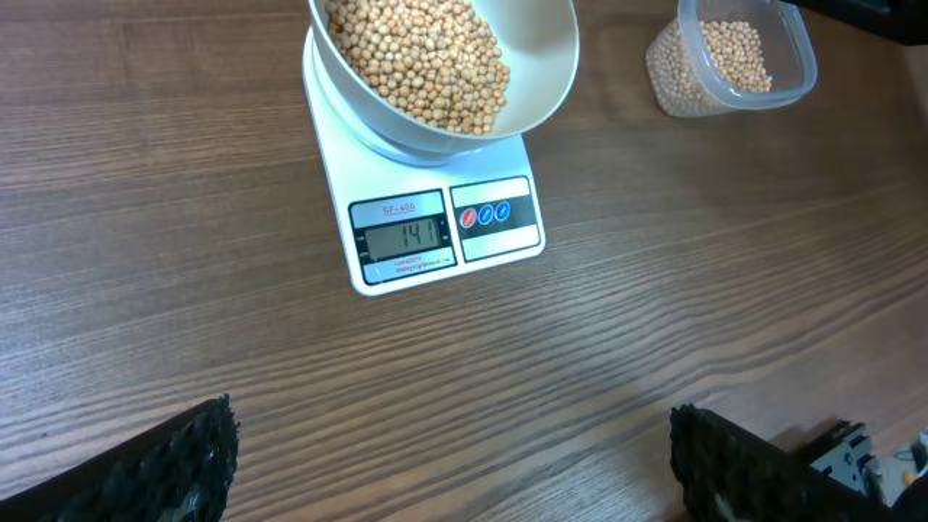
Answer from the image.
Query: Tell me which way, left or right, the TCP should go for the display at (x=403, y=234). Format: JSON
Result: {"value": "left"}
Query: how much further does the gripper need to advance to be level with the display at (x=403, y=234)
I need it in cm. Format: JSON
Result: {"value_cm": 22.2}
